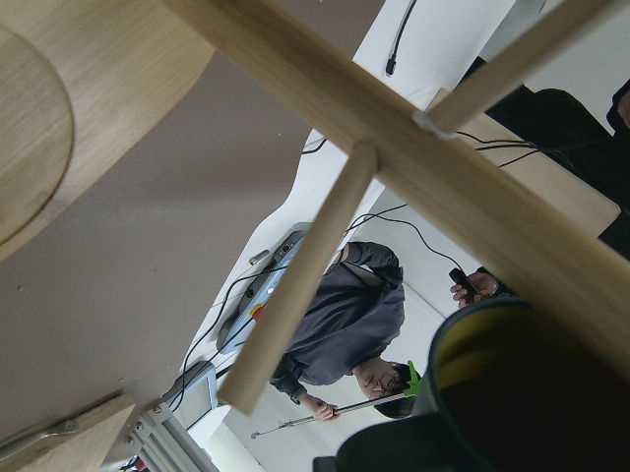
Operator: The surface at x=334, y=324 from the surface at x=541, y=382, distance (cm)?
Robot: 155.7
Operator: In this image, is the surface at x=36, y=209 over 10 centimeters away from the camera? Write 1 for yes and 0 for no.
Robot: 1
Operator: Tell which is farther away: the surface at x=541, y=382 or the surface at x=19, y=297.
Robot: surface at x=19, y=297
